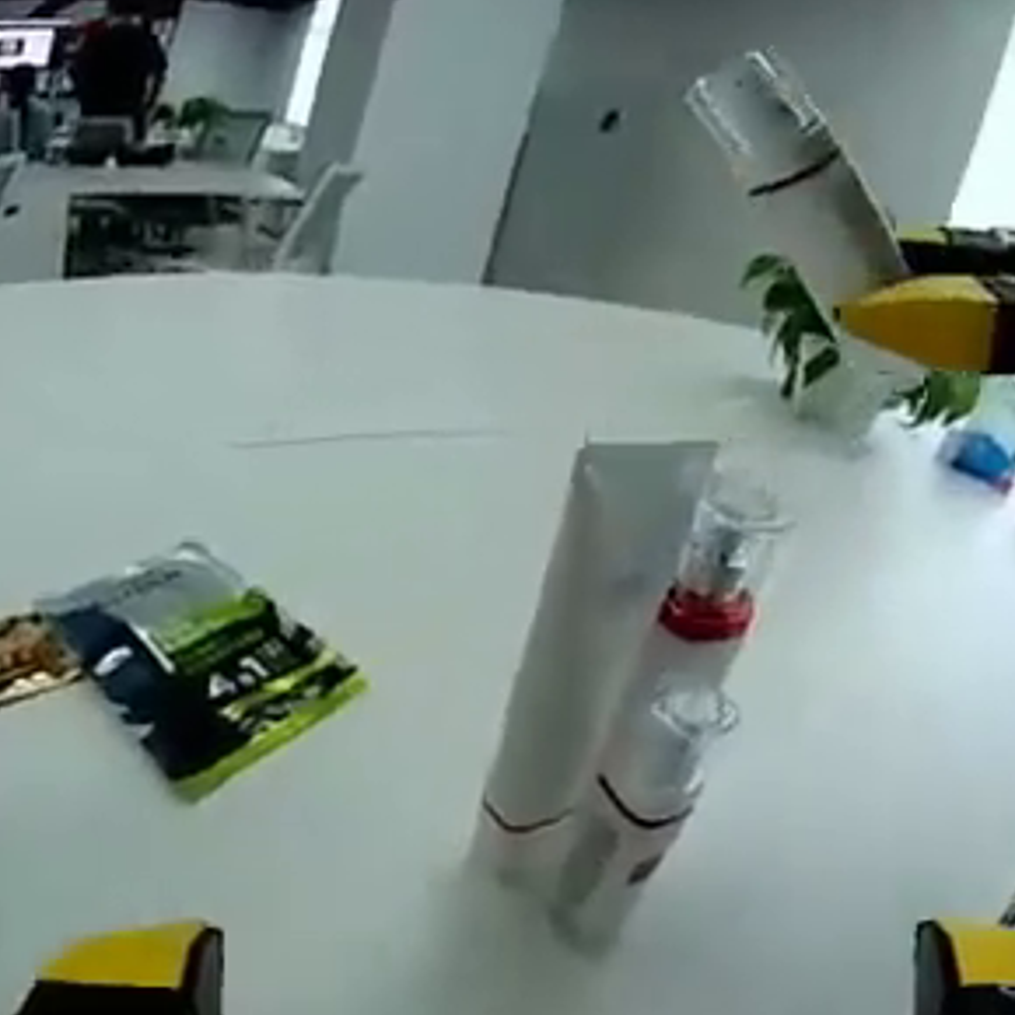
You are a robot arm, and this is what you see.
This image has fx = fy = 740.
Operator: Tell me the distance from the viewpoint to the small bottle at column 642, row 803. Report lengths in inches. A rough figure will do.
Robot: around 9 in
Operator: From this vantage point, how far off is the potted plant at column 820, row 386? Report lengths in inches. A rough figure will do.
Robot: around 40 in
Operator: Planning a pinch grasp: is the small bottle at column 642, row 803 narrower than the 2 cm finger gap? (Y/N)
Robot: N
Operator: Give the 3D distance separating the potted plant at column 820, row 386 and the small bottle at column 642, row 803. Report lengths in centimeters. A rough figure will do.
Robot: around 95 cm
